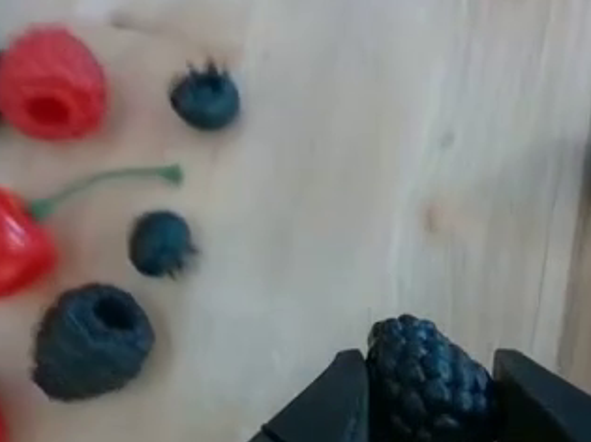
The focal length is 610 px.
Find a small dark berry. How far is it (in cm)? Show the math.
Position in the image: (94, 339)
Edges: (93, 285), (93, 396)
Span in the image = 396 - 285 = 111 px
True span ≈ 2.3 cm
Distance from the camera = focal length · true span / span in the image = 610 · 2.3 / 111 = 12.6 cm
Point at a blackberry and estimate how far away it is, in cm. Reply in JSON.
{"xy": [436, 409], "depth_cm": 9.6}
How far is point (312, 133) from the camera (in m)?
0.15
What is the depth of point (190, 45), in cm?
14.7
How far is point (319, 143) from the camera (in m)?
0.14
